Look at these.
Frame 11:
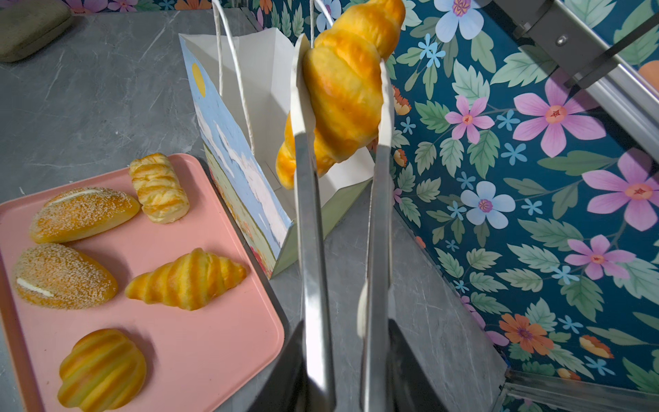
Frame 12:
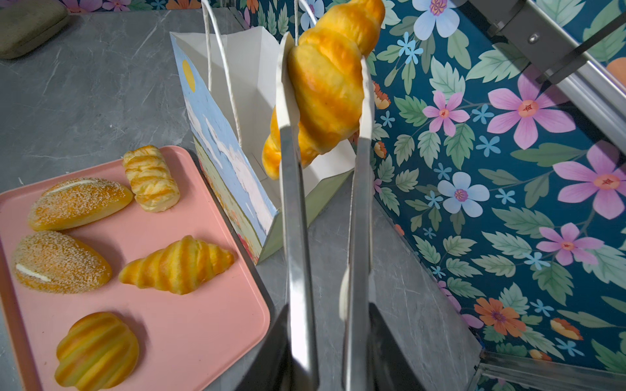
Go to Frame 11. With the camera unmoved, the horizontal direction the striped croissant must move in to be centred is right.
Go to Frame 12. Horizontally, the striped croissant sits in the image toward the left.
